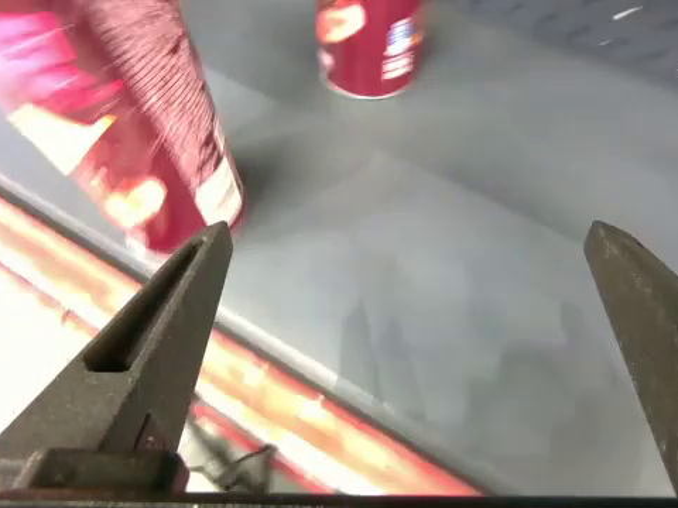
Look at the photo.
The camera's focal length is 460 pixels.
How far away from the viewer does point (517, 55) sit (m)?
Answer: 0.34 m.
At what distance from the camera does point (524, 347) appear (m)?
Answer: 0.22 m.
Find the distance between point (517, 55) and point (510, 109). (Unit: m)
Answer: 0.06 m.
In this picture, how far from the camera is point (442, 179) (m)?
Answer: 0.28 m.
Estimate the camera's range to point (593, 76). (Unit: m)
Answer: 0.32 m.
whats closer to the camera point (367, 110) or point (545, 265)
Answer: Point (545, 265).
